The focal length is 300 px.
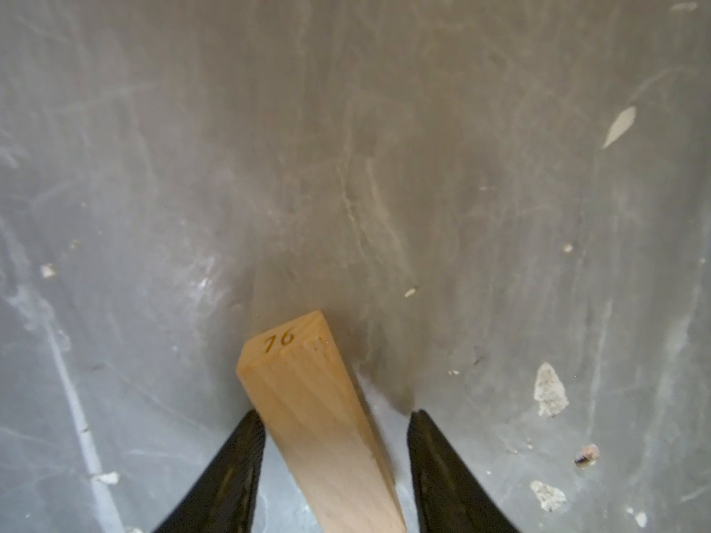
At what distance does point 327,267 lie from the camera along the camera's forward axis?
8.7cm

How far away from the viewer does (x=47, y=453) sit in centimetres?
8.8

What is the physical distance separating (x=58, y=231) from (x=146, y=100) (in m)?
0.040

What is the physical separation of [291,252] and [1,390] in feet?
0.308

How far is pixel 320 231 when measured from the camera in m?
0.083

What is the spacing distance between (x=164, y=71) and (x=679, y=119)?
0.140 meters

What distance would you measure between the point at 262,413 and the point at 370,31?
0.094m

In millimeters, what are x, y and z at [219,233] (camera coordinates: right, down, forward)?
(-37, -8, 78)

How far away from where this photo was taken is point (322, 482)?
0.286 feet

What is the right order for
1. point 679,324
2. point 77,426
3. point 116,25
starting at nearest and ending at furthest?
point 116,25 → point 77,426 → point 679,324

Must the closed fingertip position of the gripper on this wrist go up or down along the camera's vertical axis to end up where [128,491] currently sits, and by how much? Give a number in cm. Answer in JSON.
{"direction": "down", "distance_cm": 2.4}

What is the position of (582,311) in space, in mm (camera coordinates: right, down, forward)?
(75, 14, 107)

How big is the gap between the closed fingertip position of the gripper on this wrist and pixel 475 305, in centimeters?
5.8

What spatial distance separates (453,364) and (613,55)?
0.093 meters

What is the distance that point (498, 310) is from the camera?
10.1 centimetres

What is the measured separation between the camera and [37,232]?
70mm

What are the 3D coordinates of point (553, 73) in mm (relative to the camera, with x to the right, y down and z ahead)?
(52, -48, 82)

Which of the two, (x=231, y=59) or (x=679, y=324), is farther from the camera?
(x=679, y=324)

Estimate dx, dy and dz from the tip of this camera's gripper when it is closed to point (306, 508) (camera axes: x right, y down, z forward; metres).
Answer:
(-0.010, 0.035, 0.013)

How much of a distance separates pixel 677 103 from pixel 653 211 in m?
0.029

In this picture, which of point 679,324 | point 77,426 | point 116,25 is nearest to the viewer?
point 116,25

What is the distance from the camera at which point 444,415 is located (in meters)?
0.110

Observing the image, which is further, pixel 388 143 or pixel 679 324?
pixel 679 324

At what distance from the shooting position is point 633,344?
0.376 feet

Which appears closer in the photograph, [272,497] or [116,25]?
[116,25]

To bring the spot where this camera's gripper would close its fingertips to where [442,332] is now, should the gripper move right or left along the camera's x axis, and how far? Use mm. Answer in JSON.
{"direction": "right", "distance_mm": 36}

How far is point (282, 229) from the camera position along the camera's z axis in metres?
0.081
